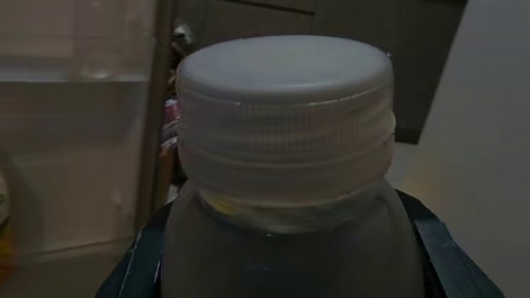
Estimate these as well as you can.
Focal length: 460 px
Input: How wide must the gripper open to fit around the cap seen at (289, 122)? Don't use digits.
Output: Three centimetres
